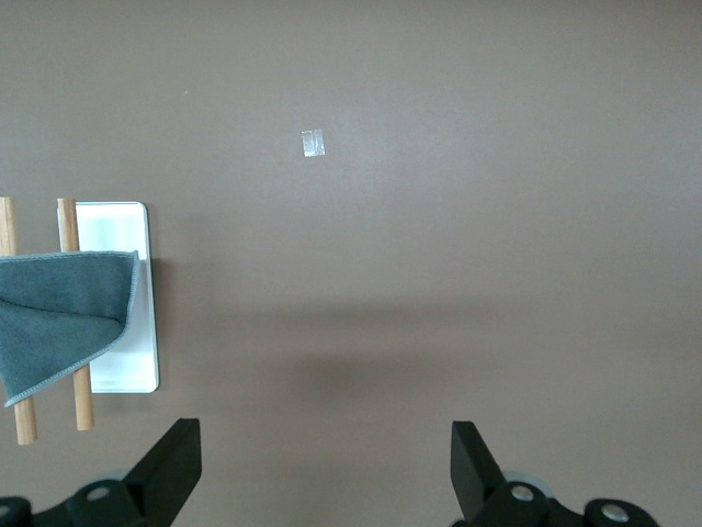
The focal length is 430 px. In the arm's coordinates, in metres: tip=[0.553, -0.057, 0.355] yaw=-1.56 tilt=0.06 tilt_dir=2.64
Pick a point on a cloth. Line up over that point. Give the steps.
Cloth: pixel (67, 302)
Going straight down, the gripper lands at: (355, 276)
Gap right in the picture ≈ -0.286 m
Gap up in the picture ≈ -0.003 m
Picture right, in the arm's axes = (cos(yaw), sin(yaw)) = (cos(-1.56), sin(-1.56)) = (0.011, -1.000)
Picture up, in the arm's axes = (-sin(yaw), cos(yaw)) = (1.000, 0.011)
Move = gap right × picture right + gap up × picture up = -0.286 × (0.011, -1.000) + (-0.003) × (1.000, 0.011) = (-0.006, 0.286) m
Target = tip + move = (0.553, -0.057) + (-0.006, 0.286) = (0.547, 0.229) m
Length of the move = √((-0.006)² + 0.286²) = 0.286 m
Already lined up (within 0.02 m)? 0.286 ≥ 0.02, so no
